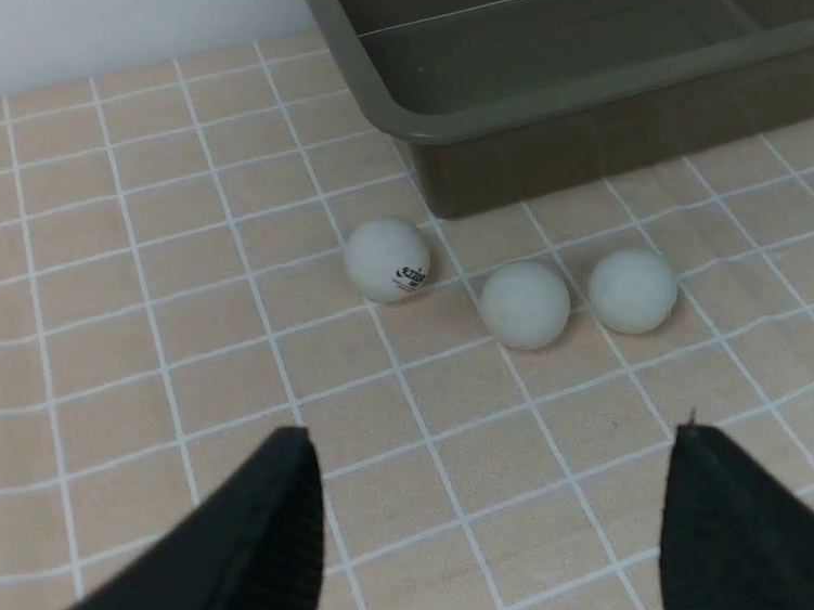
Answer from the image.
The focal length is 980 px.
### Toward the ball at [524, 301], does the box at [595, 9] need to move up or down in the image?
Down.

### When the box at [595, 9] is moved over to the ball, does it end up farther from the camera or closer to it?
Closer.

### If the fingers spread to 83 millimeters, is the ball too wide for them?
Nope.

